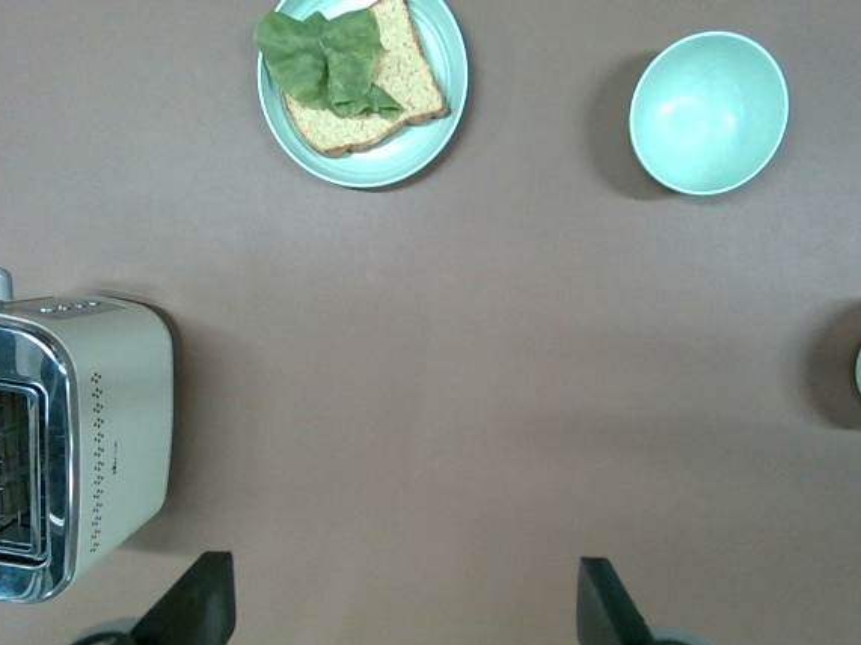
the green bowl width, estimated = 13.3 cm.
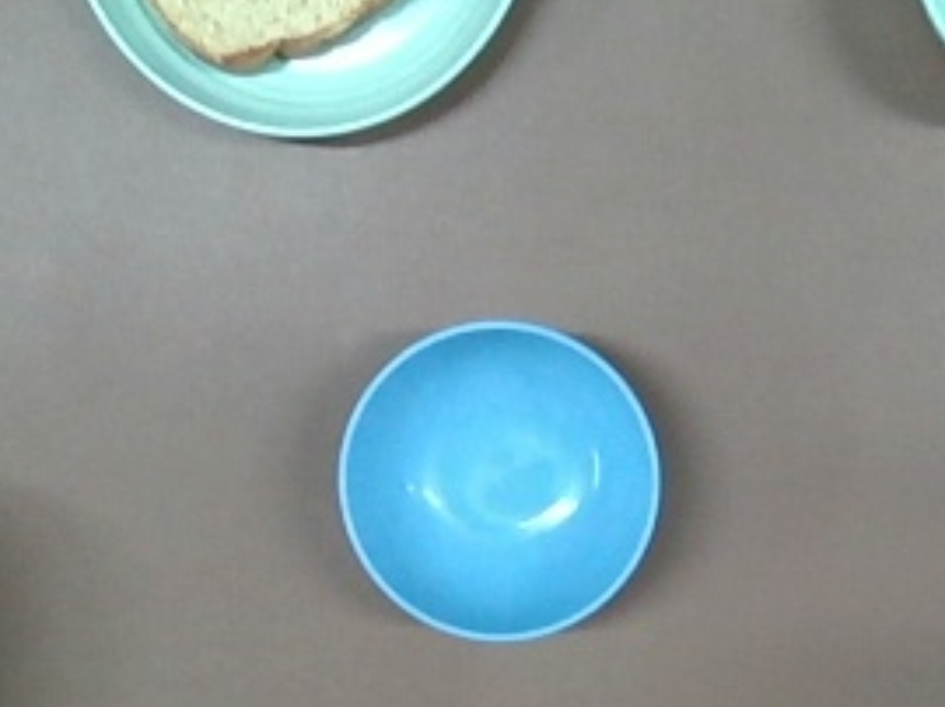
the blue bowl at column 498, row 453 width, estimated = 13.7 cm.
